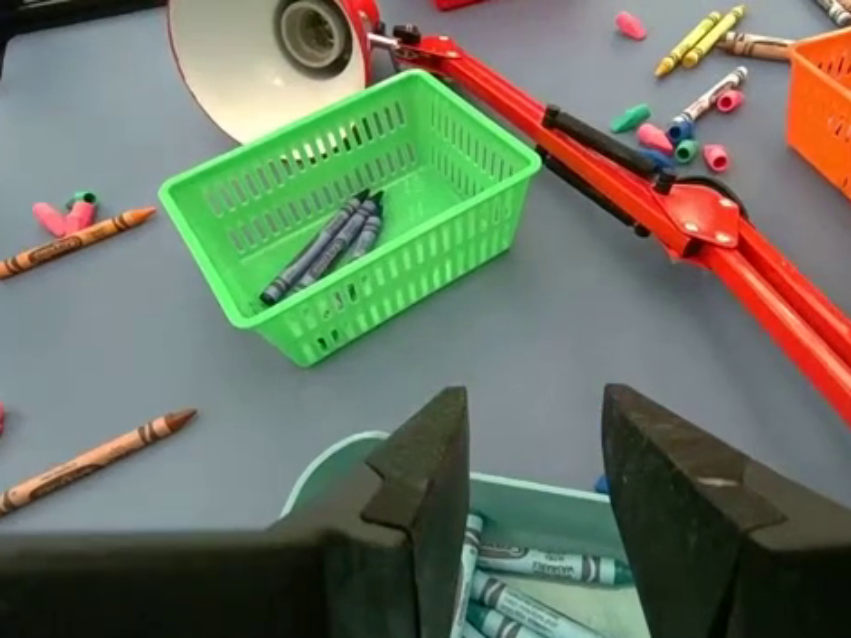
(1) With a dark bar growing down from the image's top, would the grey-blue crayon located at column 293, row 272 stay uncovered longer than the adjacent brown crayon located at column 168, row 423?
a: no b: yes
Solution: a
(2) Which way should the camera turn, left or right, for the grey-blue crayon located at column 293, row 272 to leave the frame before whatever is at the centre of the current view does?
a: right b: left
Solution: a
